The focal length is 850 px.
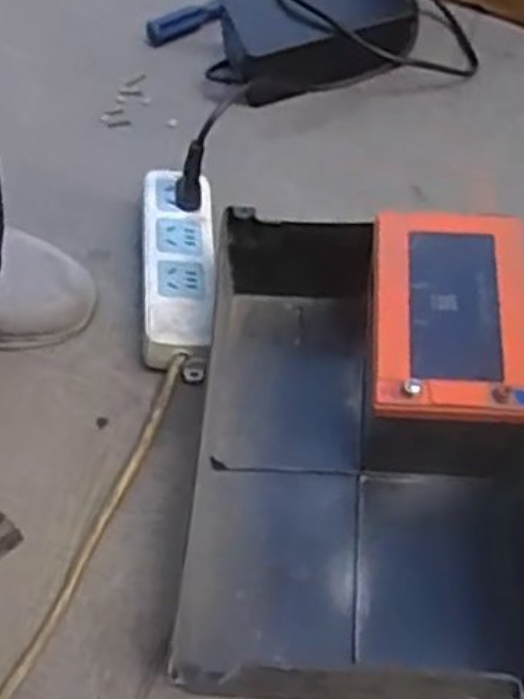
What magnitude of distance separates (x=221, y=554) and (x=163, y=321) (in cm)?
17.3

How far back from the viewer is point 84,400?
0.62 meters

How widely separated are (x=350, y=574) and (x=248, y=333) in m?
0.21

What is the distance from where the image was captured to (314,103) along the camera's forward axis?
785 millimetres

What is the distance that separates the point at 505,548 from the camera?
0.54 m

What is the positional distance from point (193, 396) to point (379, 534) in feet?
0.55

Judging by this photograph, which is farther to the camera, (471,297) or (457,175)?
(457,175)

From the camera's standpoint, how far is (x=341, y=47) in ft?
2.46

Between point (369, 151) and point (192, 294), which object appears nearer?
point (192, 294)

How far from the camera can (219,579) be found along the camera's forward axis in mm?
532

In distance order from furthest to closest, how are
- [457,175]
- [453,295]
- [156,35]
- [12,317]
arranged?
[156,35] → [457,175] → [12,317] → [453,295]

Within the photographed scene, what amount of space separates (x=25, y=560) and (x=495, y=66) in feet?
1.99

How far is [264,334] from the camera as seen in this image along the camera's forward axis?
0.65m

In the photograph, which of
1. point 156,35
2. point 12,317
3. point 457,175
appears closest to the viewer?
point 12,317

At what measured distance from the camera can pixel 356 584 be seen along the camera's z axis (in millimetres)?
527

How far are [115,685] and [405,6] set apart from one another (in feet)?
1.99

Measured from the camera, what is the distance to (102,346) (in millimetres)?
651

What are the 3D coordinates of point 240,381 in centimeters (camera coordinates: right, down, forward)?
(-1.6, 2.4, 62.1)

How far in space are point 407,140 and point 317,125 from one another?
3.15 inches

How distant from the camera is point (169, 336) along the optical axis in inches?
23.76

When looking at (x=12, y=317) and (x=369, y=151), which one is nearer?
(x=12, y=317)

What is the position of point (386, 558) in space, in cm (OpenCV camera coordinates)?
(8.4, 14.1, 55.5)

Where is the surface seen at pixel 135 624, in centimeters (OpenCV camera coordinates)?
(-8.1, 17.5, 52.6)
